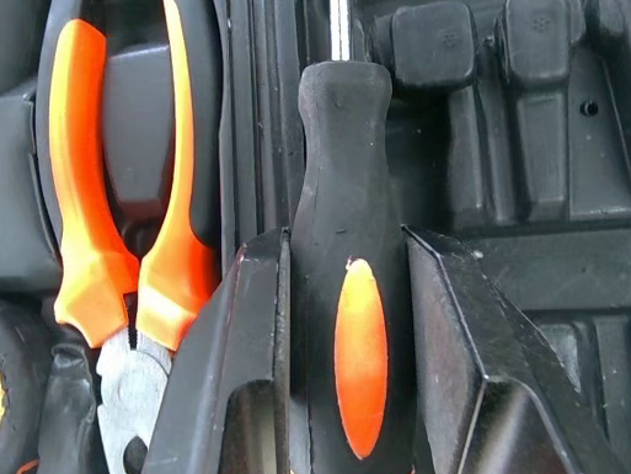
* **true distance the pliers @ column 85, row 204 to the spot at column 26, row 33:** 2.2 in
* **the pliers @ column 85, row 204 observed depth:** 4.7 in
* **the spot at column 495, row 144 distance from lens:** 4.2 in
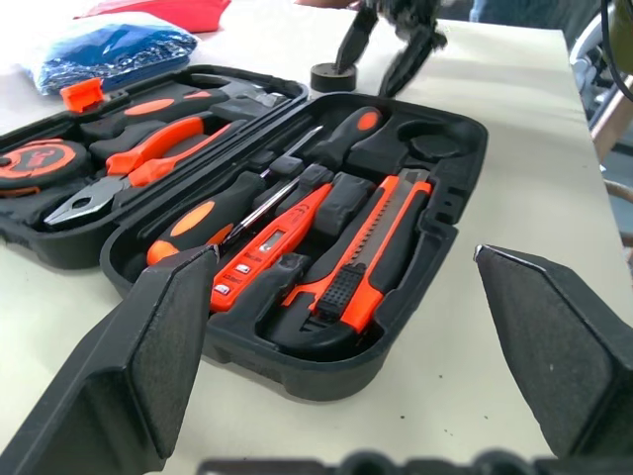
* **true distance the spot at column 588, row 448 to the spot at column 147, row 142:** 10.4 in
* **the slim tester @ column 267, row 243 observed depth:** 7.5 in
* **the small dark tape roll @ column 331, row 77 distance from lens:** 14.1 in
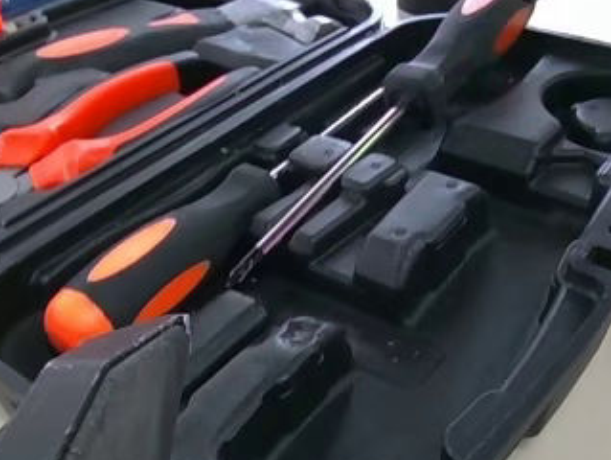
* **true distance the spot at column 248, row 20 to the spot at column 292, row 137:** 4.4 in
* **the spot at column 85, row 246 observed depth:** 8.7 in
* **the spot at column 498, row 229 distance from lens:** 9.3 in
